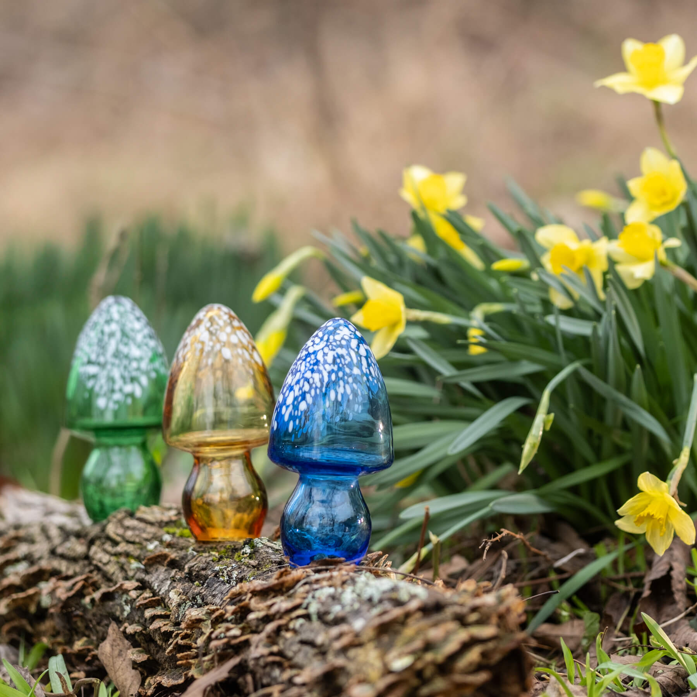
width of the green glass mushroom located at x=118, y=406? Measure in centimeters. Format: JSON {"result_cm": 6.1}
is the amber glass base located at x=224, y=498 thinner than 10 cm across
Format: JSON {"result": true}
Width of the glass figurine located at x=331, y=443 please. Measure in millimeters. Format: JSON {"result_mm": 62}
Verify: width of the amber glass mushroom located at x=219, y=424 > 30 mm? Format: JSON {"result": true}
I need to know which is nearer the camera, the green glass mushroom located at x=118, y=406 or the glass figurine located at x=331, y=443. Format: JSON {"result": "glass figurine"}
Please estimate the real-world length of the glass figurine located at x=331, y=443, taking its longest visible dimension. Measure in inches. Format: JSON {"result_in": 4.9}
